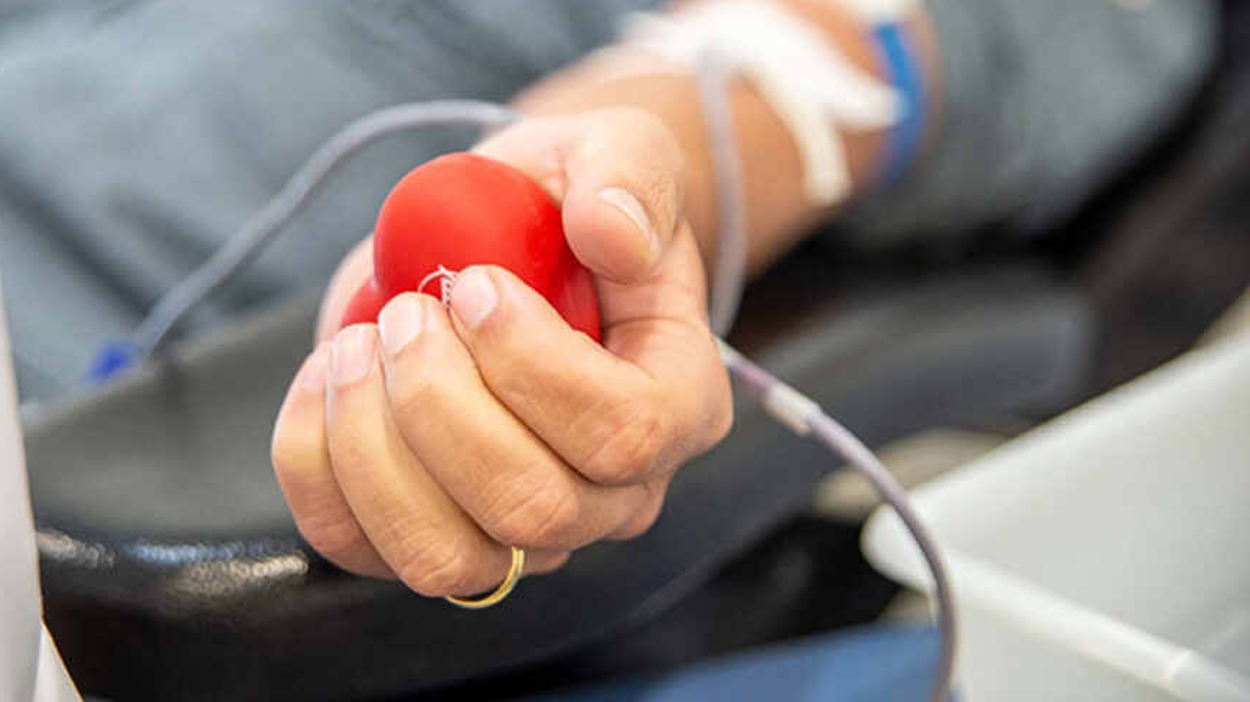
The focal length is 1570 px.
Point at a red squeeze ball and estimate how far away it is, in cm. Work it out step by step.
Pixel: (472, 234)
Opposite edges: (375, 225), (573, 251)
Size in the image = √((573 - 375)² + (251 - 225)²) = 200 px
Physical size ≈ 4.6 cm
Distance = focal length · physical size / size in the image = 1570 · 4.6 / 200 = 36.1 cm
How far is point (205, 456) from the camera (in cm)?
51.3
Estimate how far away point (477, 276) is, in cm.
34.4
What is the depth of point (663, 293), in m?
0.389
